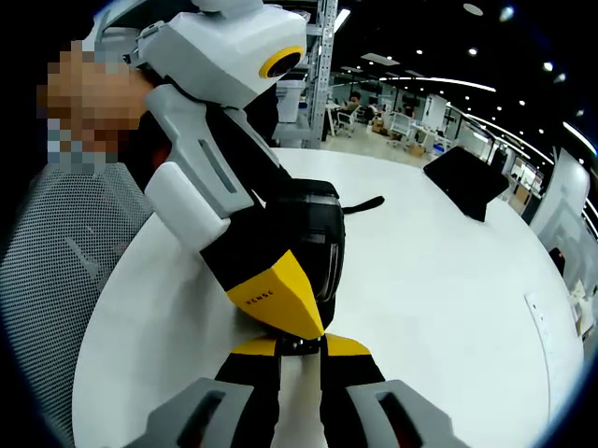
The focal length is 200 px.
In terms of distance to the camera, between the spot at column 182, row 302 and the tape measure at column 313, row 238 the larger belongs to the spot at column 182, row 302.
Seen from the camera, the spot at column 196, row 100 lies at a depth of 71 millimetres.
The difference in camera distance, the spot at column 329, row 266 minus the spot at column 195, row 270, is -70 millimetres.
